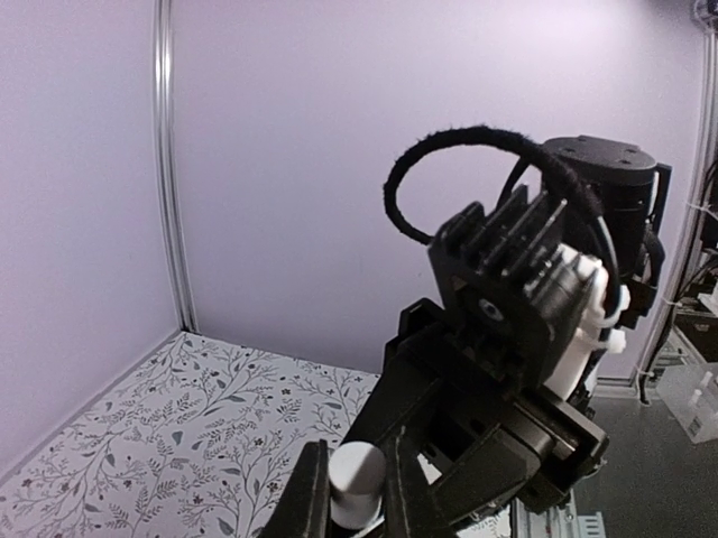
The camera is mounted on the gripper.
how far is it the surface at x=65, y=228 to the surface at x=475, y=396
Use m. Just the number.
0.665

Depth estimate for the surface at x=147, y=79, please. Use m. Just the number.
0.637

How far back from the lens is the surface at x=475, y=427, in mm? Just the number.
126

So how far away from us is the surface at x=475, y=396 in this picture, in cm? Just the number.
12.4

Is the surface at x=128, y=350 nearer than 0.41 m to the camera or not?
no

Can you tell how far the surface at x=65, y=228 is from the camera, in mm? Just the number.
514

